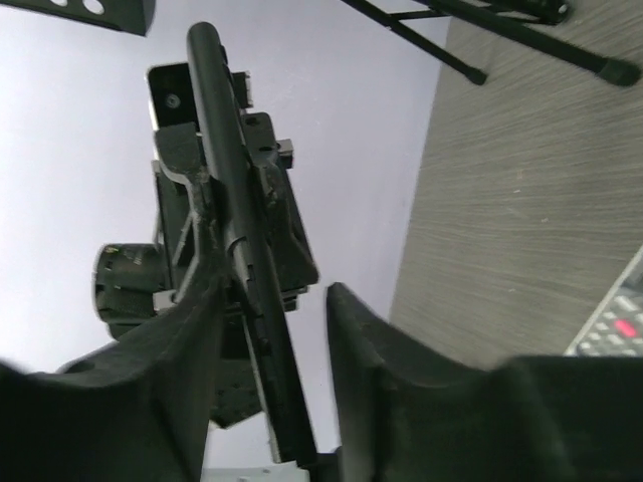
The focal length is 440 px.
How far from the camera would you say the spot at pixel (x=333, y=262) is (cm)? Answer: It's roughly 76.4 cm from the lens.
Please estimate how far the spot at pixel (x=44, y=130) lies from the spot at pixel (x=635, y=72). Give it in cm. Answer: I get 73.1 cm.
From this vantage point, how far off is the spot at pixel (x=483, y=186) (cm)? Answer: Around 52.2 cm.
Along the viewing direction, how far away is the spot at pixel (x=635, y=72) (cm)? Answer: That's 34.9 cm.
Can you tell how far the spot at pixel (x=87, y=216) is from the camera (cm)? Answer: About 66.4 cm from the camera.
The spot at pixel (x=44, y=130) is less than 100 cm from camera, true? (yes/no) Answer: Yes
